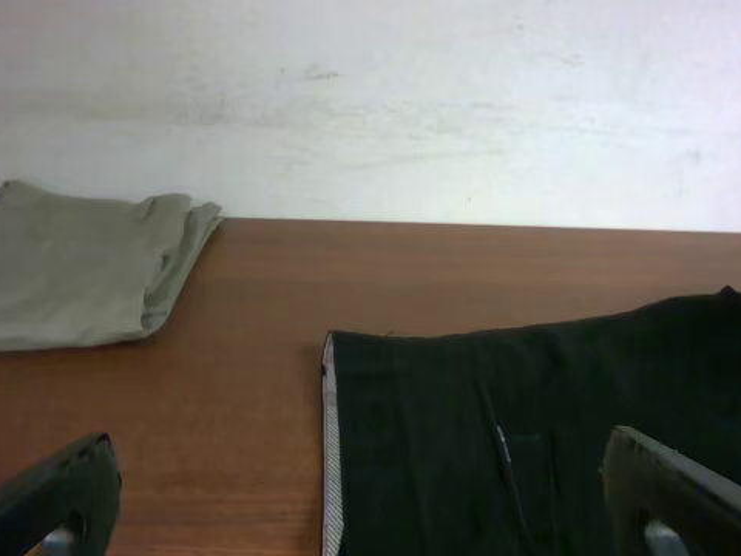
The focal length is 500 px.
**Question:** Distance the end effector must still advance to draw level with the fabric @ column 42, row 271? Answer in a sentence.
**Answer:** The remaining forward travel before the fingers are even with the fabric @ column 42, row 271 is 32.7 centimeters.

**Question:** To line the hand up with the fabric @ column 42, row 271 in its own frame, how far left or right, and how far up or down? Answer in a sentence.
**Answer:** The alignment correction needed for the fabric @ column 42, row 271 in the gripper's frame is 28.6 centimeters to the left and 11.5 centimeters down.

